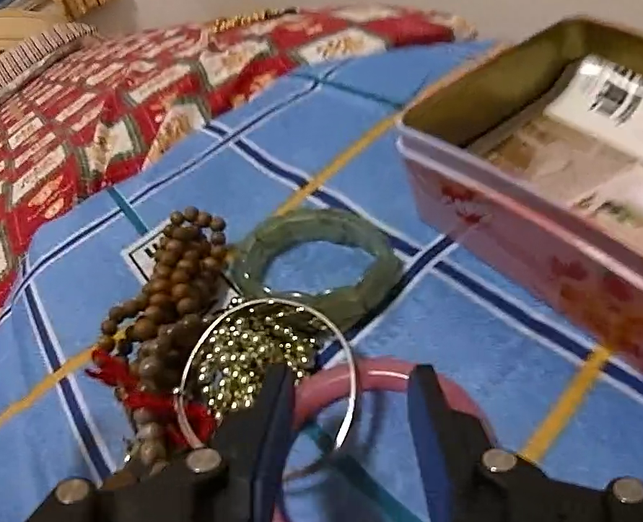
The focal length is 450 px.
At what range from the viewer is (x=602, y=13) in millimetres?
865

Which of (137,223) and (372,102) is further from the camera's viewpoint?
(372,102)

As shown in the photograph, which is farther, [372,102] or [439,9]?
[439,9]

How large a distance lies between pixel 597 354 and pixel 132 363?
16.2 centimetres

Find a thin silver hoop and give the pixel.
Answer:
[271, 304]

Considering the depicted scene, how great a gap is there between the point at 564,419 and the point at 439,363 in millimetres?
46

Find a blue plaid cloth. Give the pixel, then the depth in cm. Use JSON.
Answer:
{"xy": [622, 442], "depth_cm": 10.0}

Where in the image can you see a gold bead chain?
(249, 350)

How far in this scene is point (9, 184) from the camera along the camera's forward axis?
0.416 m

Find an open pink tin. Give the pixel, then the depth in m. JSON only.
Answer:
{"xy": [611, 292], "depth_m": 0.107}

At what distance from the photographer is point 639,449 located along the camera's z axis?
96mm

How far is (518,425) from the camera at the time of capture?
4.57 inches

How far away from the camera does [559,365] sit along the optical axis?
125mm

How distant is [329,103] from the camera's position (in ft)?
0.857

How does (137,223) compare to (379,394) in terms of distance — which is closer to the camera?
(379,394)

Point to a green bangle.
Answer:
(317,264)

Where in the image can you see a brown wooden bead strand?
[176,272]

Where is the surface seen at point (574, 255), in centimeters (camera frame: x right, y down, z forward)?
(7.3, -0.2, 11.3)

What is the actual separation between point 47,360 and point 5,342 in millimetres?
47

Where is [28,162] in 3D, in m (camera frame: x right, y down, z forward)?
(-0.375, -0.126, 0.466)

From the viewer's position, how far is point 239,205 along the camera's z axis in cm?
22.5

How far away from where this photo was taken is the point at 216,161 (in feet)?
0.825

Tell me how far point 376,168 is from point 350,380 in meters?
0.114
